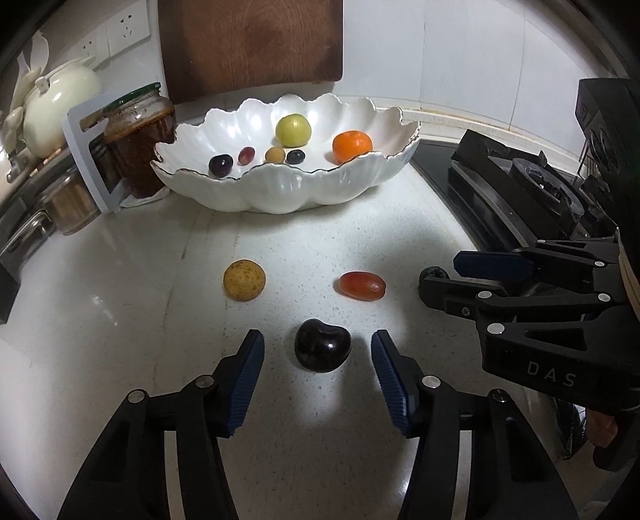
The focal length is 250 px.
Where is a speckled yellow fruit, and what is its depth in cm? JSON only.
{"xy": [244, 279], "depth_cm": 14.5}
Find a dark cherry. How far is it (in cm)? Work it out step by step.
Location: (323, 346)
Edge pixels: (295, 338), (348, 356)
Apparent size = √((348 − 295)² + (356 − 338)²) = 56 px
Physical size ≈ 2.8 cm
Depth = focal length × physical size / apparent size = 250 × 2.8 / 56 = 12.5 cm
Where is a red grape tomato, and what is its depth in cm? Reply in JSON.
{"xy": [363, 285], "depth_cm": 15.0}
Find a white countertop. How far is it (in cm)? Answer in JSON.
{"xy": [120, 320], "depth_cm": 14.8}
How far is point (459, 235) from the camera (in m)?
0.20
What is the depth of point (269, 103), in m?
0.31
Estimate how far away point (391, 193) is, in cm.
23.6
